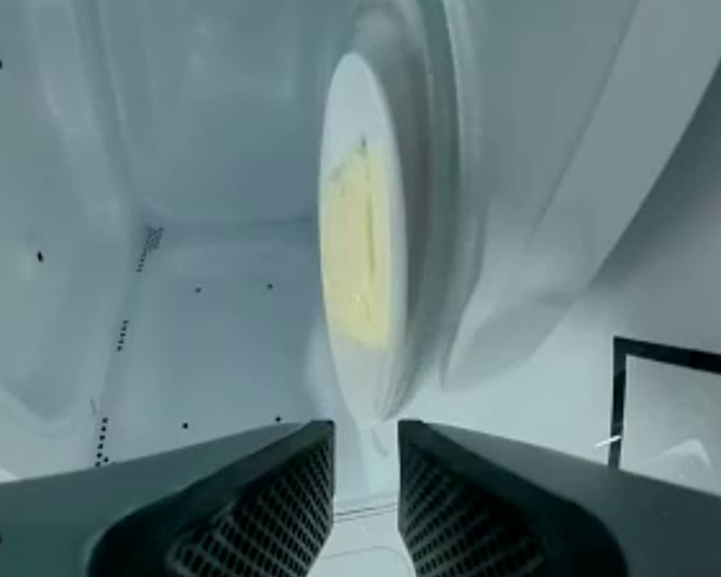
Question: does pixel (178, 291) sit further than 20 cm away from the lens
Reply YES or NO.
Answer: YES.

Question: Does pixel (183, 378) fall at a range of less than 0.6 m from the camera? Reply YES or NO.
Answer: YES.

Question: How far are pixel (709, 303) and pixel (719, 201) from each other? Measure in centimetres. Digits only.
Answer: 2.5

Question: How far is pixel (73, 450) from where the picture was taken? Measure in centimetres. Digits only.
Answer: 19.5

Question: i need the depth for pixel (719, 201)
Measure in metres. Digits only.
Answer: 0.071

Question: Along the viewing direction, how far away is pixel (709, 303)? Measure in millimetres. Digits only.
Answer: 77

